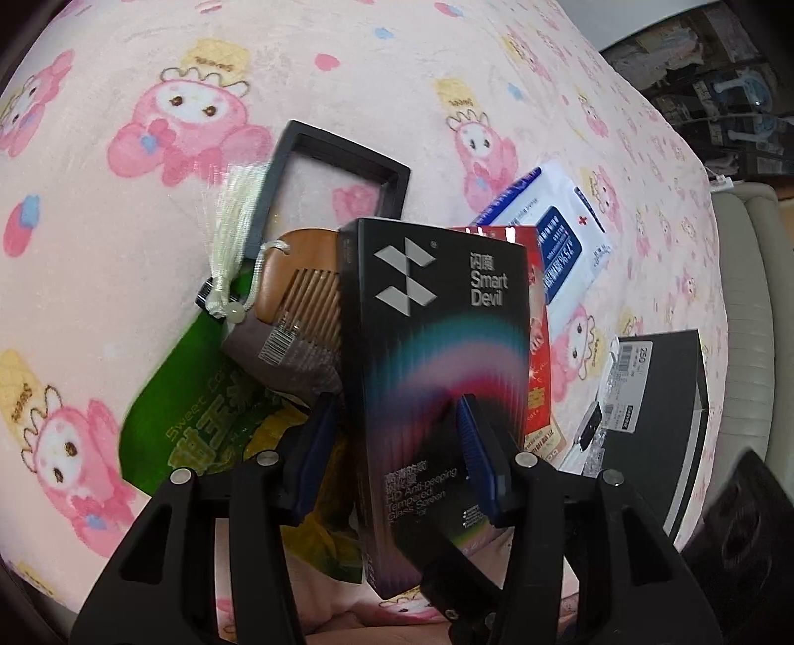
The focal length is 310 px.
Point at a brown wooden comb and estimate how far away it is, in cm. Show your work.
Location: (298, 288)
Edge pixels: (258, 292), (338, 290)
Size in pixels = √((338 - 258)² + (292 - 290)²) = 80 px
Real size ≈ 3.0 cm
Distance from the camera = focal length · real size / size in pixels = 310 · 3.0 / 80 = 11.6 cm
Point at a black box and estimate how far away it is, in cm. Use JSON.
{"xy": [434, 303], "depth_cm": 11.5}
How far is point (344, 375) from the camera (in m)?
0.112
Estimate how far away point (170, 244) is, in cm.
9.6
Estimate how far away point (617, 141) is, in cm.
34.0
